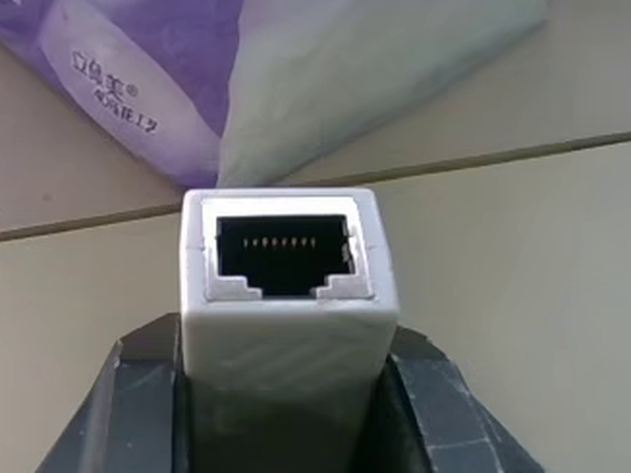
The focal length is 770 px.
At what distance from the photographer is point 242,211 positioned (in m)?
0.08

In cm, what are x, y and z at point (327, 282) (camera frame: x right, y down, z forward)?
(0.1, 0.4, 7.2)

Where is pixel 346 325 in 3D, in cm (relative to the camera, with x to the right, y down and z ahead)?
(0.3, 0.8, 7.0)

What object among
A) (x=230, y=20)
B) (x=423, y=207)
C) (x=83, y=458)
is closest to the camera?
(x=83, y=458)

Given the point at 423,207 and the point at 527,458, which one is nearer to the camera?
the point at 527,458

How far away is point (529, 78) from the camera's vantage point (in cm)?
15.1

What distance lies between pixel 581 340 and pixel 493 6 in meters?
0.06

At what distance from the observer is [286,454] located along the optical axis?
8.1 centimetres

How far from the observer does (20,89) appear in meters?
0.14

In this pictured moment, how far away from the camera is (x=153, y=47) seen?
0.11 meters

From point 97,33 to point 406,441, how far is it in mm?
75

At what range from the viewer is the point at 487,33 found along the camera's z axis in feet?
0.48

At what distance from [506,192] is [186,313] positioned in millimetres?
78

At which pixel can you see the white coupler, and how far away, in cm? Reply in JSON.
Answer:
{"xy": [284, 302], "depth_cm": 6.9}

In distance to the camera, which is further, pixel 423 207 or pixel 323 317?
pixel 423 207

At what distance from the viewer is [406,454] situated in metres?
0.07

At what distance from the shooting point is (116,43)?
0.11 meters
